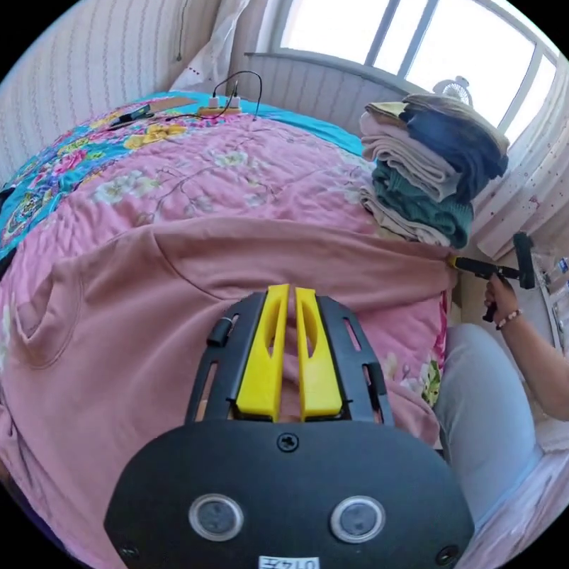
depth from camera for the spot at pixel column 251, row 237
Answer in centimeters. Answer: Looks like 26.6 cm.
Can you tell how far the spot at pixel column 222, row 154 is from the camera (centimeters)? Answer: The spot at pixel column 222, row 154 sits about 42.4 cm away.
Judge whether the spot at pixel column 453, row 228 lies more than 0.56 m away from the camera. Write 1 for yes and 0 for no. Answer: 0
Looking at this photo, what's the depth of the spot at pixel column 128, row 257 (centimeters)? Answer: Estimated at 20.8 cm.
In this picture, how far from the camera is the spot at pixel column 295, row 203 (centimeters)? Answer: Its depth is about 36.1 cm.
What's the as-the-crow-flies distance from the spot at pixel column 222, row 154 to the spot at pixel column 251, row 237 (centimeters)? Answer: Close to 32.3 cm.
